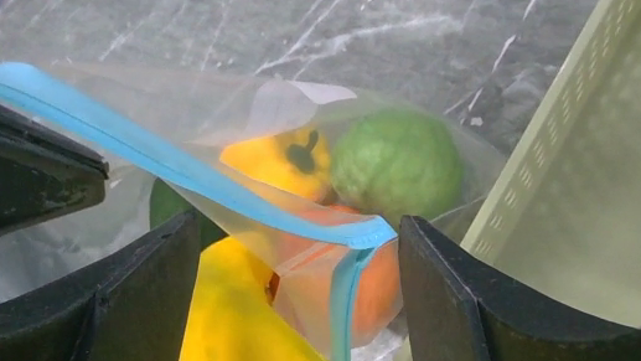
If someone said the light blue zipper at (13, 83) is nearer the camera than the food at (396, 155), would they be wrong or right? right
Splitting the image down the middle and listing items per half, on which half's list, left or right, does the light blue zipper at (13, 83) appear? left
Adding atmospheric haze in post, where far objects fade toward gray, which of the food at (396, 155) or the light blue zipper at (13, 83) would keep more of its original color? the light blue zipper
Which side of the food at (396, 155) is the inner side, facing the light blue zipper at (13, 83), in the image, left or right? left
